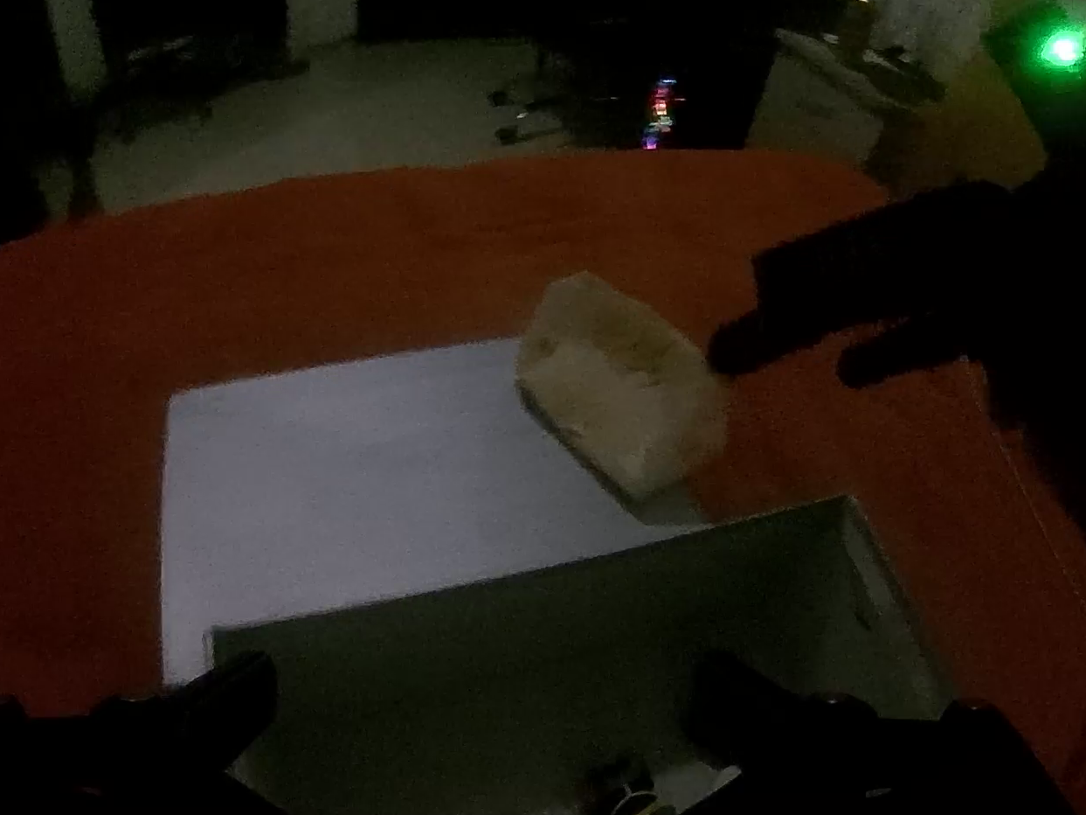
I'm curious how wide the pale crumpled bag is.
1: 6 cm
2: 11 cm
2
Checking: how far is the pale crumpled bag @ (619, 386) from the open box @ (877, 571)?
1: 21 cm
2: 44 cm
1
Of the two, the open box and the white lid, which is closest to the camera?
1: the open box
2: the white lid
1
